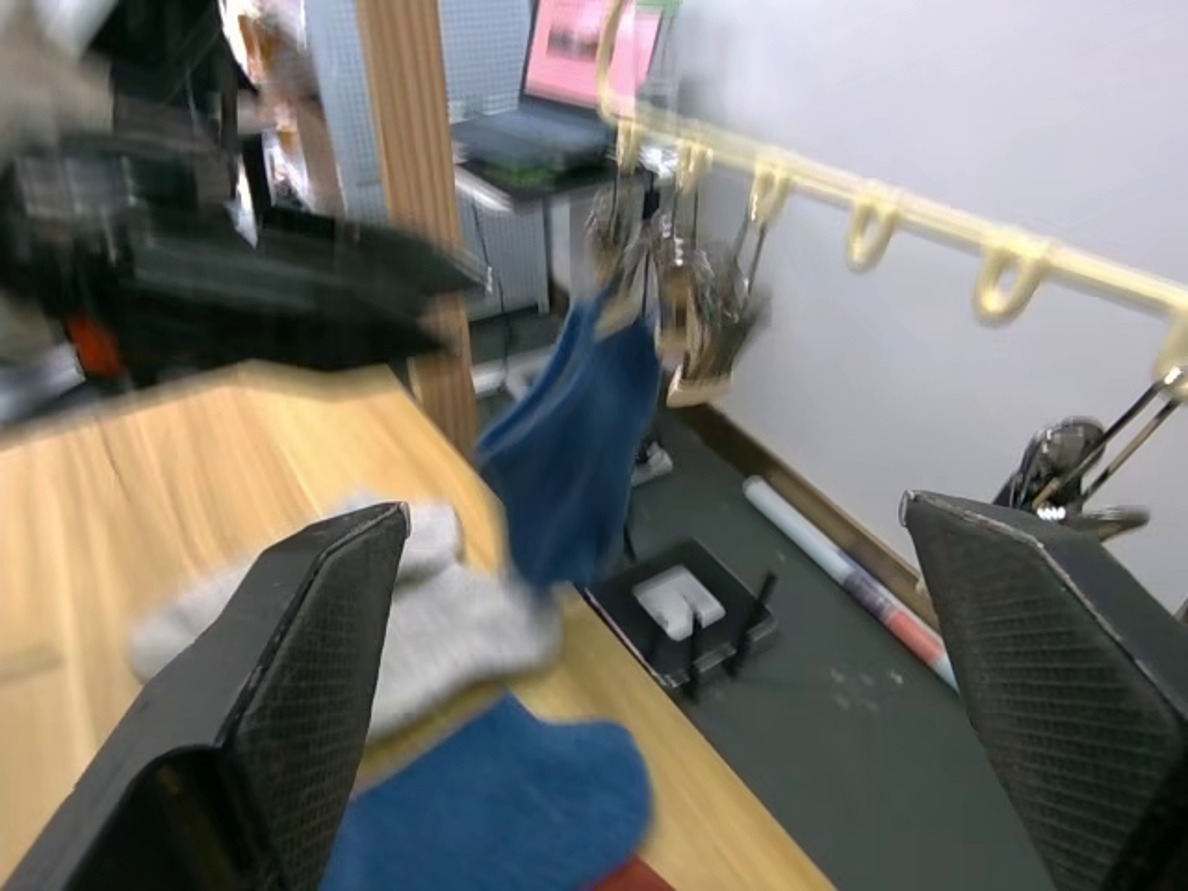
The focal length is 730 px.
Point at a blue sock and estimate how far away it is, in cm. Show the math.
Location: (522, 802)
Edge pixels: (364, 793), (648, 793)
Apparent size = 648 - 364 = 284 px
True size: about 12.3 cm
Distance from the camera = focal length * true size / apparent size = 730 * 12.3 / 284 = 31.6 cm
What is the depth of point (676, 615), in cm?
113.6
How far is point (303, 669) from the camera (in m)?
0.07
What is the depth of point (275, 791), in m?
0.07
